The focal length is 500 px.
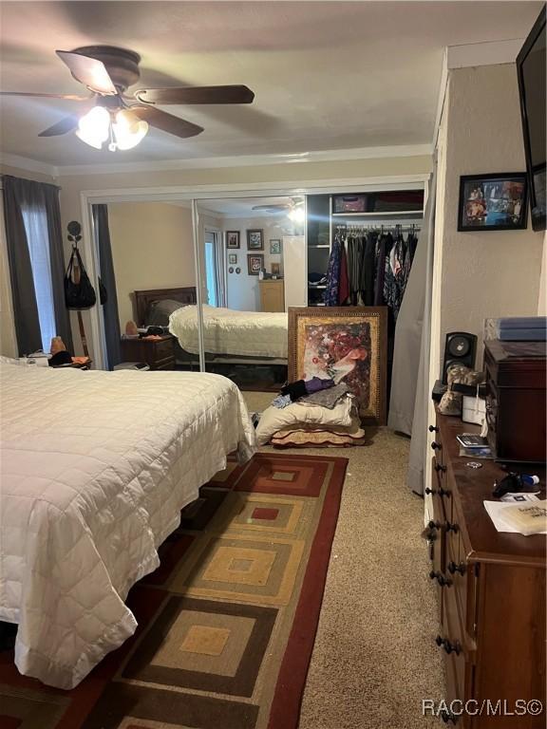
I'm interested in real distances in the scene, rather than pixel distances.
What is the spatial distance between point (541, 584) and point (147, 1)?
213cm

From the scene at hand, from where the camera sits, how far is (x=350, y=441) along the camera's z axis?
3.93m

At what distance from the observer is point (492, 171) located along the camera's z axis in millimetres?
2107

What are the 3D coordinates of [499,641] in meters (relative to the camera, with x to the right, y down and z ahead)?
(0.49, 0.60, 1.07)

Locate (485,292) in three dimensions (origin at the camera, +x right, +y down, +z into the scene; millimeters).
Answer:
(946, -319, 2207)

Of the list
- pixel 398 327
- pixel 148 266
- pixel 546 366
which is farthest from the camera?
pixel 148 266

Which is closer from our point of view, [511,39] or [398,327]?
[511,39]

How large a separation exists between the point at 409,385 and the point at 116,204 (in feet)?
10.5

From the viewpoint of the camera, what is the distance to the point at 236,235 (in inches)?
184

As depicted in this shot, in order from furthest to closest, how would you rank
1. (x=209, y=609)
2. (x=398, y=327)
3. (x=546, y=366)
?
(x=398, y=327) > (x=209, y=609) > (x=546, y=366)

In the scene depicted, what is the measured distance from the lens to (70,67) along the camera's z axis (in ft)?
6.13

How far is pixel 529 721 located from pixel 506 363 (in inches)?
32.9

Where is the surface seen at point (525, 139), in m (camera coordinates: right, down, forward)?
(0.87, -0.78, 1.71)

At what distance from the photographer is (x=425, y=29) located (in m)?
1.99

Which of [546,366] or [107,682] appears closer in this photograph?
[546,366]

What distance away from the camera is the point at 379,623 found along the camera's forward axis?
204 centimetres

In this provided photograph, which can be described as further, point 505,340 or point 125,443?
point 125,443

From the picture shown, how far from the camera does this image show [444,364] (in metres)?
2.26

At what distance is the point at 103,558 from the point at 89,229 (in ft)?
12.7

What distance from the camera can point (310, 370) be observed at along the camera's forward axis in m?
4.57

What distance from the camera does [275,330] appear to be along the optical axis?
473 centimetres

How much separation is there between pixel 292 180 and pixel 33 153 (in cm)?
216

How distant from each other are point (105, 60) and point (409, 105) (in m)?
1.76
